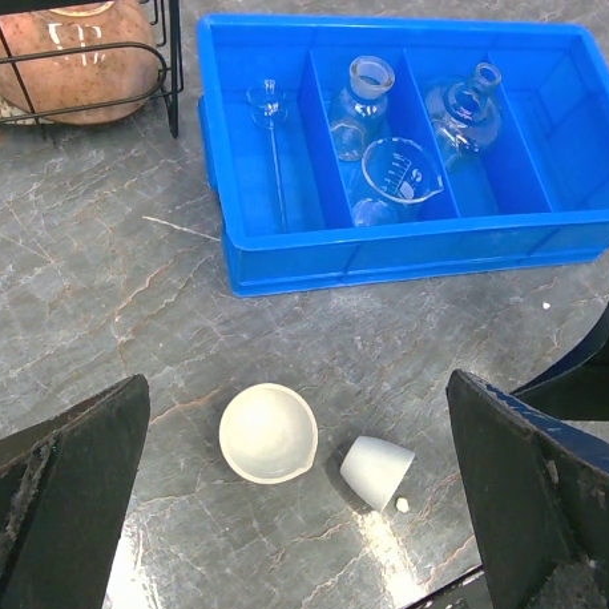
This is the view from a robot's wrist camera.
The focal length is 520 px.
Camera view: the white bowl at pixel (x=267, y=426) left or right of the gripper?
left
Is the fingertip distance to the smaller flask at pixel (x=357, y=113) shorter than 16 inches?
yes
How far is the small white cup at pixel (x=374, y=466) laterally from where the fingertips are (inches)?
1.8 right
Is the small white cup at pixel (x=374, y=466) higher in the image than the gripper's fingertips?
no
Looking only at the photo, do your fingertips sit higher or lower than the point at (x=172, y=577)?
higher
